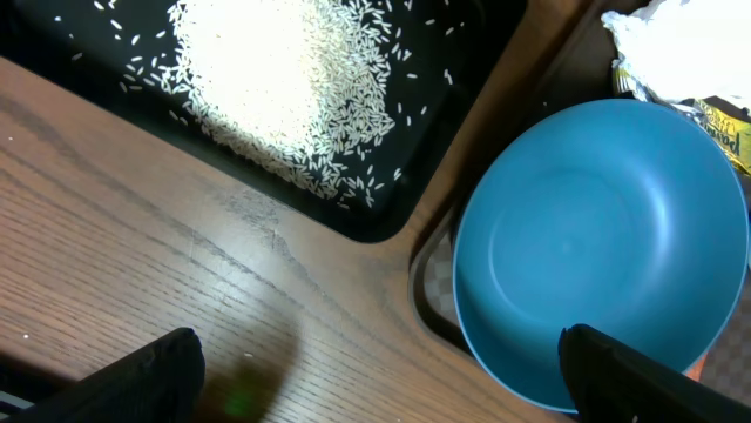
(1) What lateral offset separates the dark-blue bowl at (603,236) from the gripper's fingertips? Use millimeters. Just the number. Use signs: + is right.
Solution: 170
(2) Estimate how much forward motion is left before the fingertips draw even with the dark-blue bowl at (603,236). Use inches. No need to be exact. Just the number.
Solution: 7
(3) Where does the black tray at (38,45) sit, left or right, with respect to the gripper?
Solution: left
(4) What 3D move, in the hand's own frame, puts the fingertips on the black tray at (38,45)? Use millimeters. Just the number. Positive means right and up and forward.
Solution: -199, 63, 171
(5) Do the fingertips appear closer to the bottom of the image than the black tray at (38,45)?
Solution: yes
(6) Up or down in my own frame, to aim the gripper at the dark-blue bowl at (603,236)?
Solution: down
